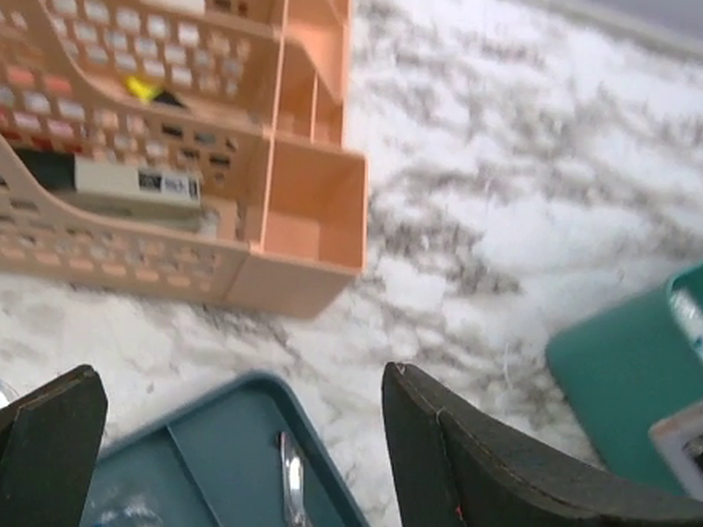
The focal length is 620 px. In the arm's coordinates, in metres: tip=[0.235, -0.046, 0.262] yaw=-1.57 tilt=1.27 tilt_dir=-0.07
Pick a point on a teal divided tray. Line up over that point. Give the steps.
Teal divided tray: pixel (208, 459)
Spot straight below the gripper: (159, 485)
Error right in the picture ≈ 0.030 m
Error up in the picture ≈ 0.016 m
Picture right, in the arm's axes = (cos(yaw), sin(yaw)) = (cos(-1.57), sin(-1.57)) = (0.001, -1.000)
Picture up, in the arm's axes = (-sin(yaw), cos(yaw)) = (1.000, 0.001)
Move = error right × picture right + error up × picture up = 0.030 × (0.001, -1.000) + 0.016 × (1.000, 0.001) = (0.016, -0.030) m
New position = tip + move = (0.235, -0.046) + (0.016, -0.030) = (0.251, -0.076) m
Distance to move = √(0.016² + (-0.030)²) = 0.034 m
Lined up before moving (within 0.02 m)? 0.034 ≥ 0.02, so no
